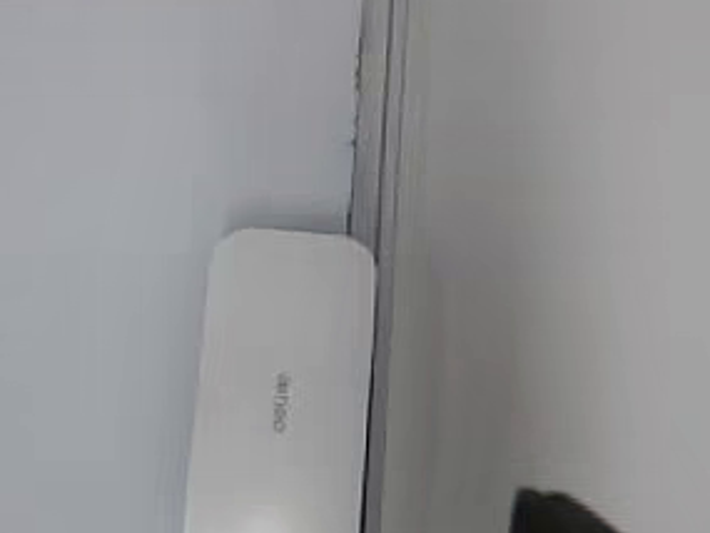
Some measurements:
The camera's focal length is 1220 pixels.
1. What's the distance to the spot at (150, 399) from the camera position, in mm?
466
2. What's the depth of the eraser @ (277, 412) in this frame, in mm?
453
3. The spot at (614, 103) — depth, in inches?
20.5
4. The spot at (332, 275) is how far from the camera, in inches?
18.7
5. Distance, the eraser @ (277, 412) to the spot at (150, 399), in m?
0.052
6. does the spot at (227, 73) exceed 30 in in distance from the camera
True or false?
False
